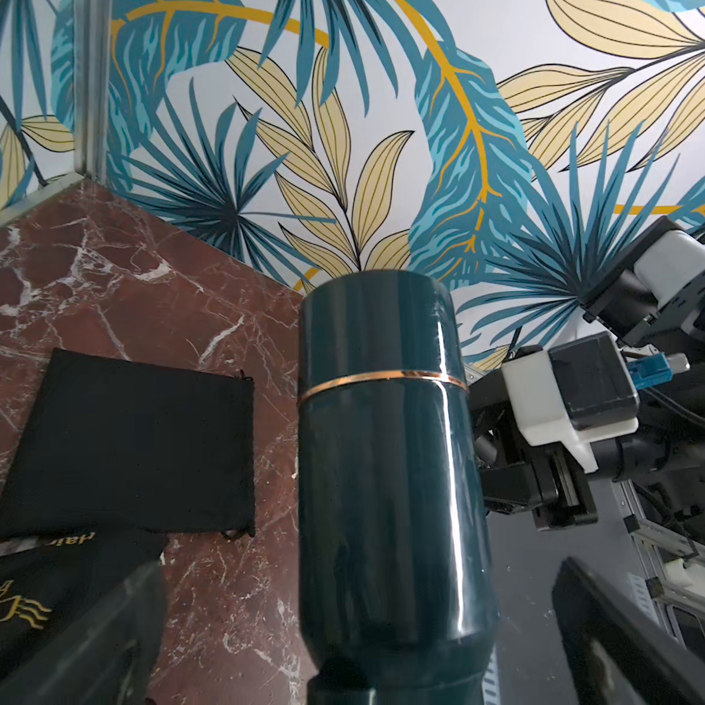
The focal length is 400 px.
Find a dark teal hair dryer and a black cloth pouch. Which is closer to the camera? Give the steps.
Dark teal hair dryer: pixel (398, 603), depth ≈ 10.3 cm
Black cloth pouch: pixel (136, 439), depth ≈ 47.6 cm
Depths: 10.3 < 47.6
Closer to the camera: dark teal hair dryer
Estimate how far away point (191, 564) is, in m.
0.431
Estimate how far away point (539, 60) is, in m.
0.559
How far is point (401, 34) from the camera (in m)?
0.564
